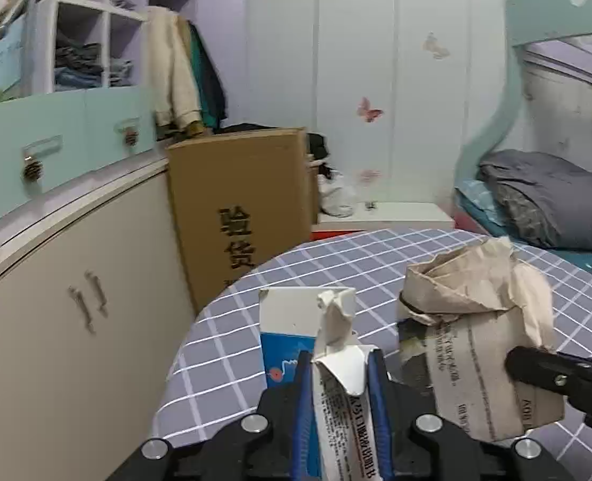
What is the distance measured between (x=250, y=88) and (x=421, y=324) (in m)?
1.630

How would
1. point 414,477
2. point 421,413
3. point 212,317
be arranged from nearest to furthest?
point 414,477 → point 421,413 → point 212,317

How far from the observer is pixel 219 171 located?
1.019 meters

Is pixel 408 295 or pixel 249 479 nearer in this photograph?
pixel 249 479

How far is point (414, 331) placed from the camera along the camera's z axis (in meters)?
0.209

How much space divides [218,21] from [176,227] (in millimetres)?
1083

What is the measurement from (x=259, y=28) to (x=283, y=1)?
193mm

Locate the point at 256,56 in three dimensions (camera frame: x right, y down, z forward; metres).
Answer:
(-0.227, -0.949, 1.491)

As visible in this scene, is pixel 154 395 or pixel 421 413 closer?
pixel 421 413

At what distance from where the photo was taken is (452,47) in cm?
137.4

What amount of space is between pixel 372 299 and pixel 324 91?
4.783ft

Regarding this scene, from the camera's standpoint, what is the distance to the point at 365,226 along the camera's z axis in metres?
1.480

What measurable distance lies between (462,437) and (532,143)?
2040 millimetres

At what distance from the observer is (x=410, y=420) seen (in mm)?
73

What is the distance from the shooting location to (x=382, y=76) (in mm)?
1491

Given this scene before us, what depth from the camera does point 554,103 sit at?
4.475 feet

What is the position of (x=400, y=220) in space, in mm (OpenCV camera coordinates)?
(484, -100, 1470)

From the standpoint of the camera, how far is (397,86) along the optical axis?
59.09 inches

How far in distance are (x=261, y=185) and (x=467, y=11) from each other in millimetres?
1483

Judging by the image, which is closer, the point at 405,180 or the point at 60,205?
the point at 60,205

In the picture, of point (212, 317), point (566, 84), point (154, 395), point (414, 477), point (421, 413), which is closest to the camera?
point (414, 477)

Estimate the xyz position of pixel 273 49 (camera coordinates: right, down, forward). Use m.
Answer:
(-0.144, -0.978, 1.475)

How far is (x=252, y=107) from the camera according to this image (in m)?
1.597
